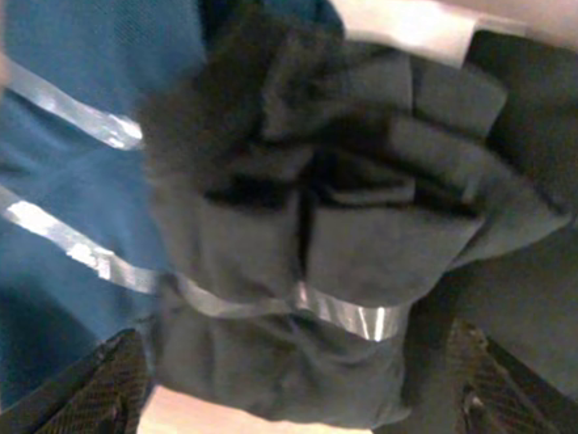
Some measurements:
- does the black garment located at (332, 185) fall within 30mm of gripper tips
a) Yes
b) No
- b
